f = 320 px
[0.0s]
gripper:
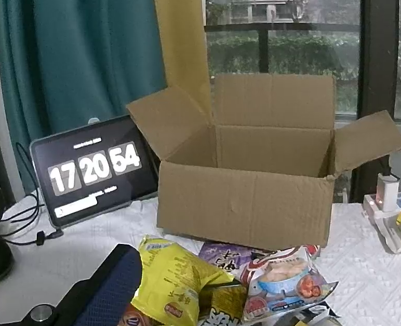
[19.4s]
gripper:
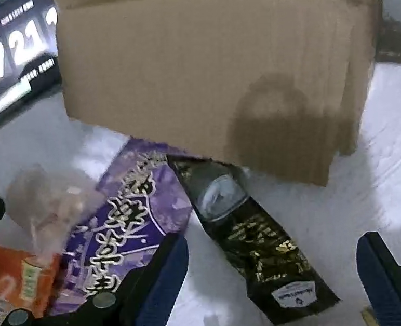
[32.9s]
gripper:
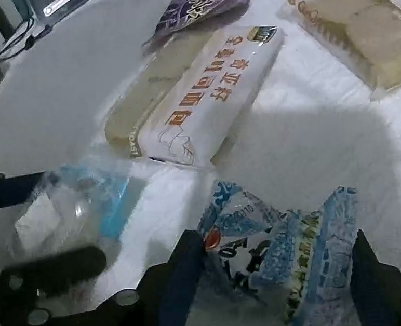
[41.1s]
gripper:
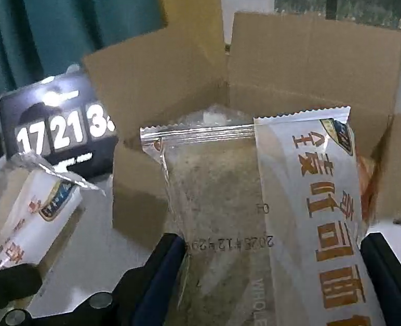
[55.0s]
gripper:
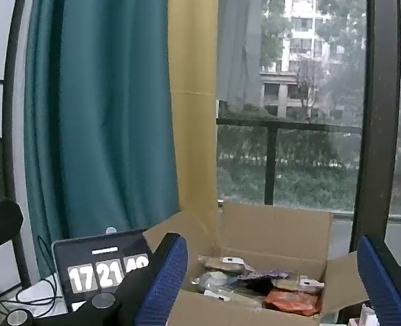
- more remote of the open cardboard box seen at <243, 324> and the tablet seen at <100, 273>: The tablet
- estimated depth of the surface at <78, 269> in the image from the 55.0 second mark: 638 mm
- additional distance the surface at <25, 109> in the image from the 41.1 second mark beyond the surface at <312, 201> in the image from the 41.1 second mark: 374 mm
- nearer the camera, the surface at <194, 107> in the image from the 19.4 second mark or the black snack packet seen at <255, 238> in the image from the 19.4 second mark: The black snack packet seen at <255, 238> in the image from the 19.4 second mark
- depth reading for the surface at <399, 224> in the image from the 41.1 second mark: 362 mm
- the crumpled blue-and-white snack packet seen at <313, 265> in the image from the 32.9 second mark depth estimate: 96 mm
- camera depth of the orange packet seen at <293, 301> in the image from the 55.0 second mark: 524 mm
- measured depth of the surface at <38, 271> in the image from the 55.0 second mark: 757 mm
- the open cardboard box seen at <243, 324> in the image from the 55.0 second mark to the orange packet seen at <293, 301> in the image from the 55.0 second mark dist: 109 mm
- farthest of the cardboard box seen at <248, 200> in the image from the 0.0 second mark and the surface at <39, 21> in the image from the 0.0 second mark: The surface at <39, 21> in the image from the 0.0 second mark
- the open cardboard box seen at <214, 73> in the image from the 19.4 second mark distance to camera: 192 mm
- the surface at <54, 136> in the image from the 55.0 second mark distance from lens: 719 mm
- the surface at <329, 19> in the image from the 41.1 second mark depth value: 378 mm
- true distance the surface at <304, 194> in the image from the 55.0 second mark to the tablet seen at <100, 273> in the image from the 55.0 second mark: 501 mm
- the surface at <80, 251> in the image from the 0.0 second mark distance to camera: 509 mm
